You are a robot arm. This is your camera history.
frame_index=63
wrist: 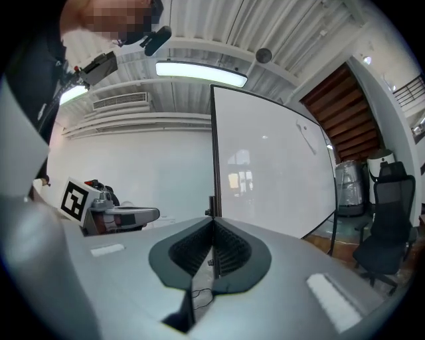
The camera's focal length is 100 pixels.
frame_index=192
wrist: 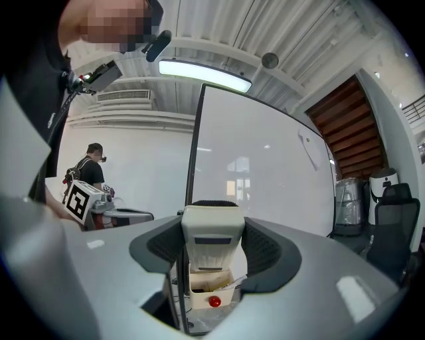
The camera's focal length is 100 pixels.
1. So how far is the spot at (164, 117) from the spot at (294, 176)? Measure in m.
2.28 metres
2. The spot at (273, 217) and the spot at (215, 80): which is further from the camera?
the spot at (215, 80)
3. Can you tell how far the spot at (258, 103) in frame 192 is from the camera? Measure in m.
0.48 metres
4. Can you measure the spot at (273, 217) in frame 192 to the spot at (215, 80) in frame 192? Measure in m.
1.50 metres
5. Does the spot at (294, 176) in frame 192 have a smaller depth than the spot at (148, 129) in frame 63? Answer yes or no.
yes
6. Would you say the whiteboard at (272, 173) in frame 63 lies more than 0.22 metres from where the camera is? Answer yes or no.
yes
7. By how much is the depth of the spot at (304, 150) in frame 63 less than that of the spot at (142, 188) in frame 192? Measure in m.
1.23 metres
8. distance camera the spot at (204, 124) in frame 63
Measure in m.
2.09 metres
